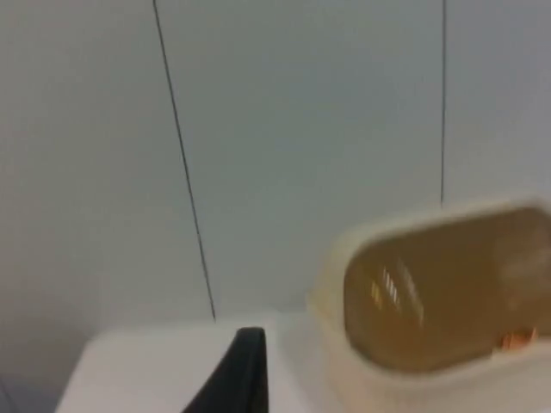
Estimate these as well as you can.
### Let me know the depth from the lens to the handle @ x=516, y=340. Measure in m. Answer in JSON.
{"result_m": 0.65}

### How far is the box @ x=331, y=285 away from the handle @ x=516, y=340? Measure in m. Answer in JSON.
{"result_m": 0.23}

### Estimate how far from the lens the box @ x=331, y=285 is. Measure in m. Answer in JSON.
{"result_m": 0.66}

